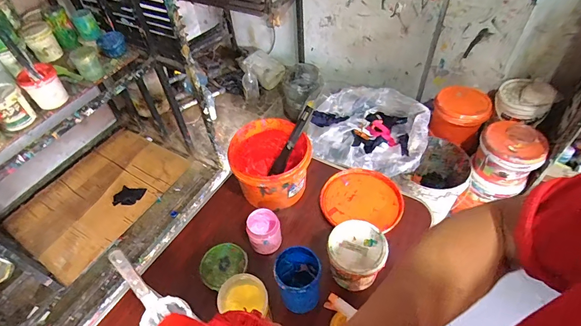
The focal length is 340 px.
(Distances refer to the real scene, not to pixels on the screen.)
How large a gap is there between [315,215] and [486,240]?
0.649m

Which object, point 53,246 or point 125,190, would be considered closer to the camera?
point 53,246

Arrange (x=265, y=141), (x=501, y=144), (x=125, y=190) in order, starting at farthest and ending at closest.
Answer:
(x=125, y=190), (x=501, y=144), (x=265, y=141)

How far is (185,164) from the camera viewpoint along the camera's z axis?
73.02 inches

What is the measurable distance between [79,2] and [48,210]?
3.402 ft

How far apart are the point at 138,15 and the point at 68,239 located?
1086 millimetres

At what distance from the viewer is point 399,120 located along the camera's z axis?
1.572m

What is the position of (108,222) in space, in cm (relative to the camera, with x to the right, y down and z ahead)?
(-90.2, 29.4, 162.9)

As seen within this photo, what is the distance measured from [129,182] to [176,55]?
792 mm

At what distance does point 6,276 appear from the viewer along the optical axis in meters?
1.541

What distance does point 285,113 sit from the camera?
2178 millimetres

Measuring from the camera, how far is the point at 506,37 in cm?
127.0

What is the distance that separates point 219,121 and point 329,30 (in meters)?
0.815

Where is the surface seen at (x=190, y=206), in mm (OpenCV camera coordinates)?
(-512, 222, 1705)

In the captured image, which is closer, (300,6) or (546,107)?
(546,107)

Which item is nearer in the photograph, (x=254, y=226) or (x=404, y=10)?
(x=254, y=226)

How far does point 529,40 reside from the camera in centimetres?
138.0

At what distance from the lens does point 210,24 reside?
246.0 centimetres

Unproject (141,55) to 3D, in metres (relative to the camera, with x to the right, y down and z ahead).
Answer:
(-0.648, -0.467, 1.432)

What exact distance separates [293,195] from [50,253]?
1297mm

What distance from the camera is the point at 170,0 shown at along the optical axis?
114.7 cm

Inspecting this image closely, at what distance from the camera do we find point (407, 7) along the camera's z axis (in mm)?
1500

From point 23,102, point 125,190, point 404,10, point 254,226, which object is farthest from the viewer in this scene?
point 125,190
